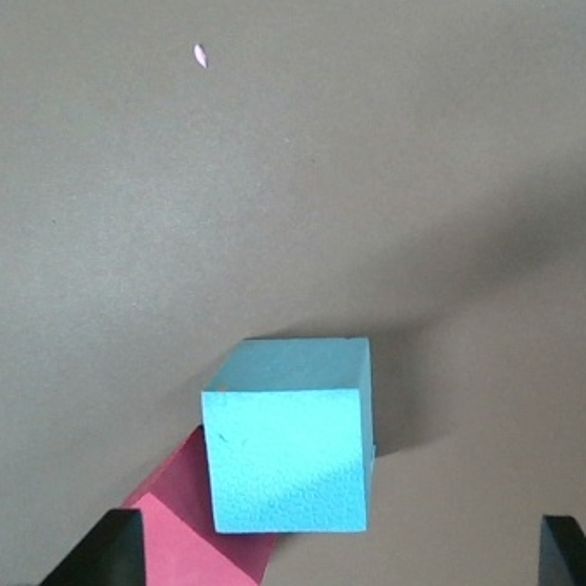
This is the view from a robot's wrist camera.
- Which side of the pink block located at <203, 572> would you tap to send it away from the middle of the picture, left or right?
- Right
- If the picture loses rows of pixels from its top, does the blue block located at <285, 401> outlast the pink block located at <203, 572>?
- No
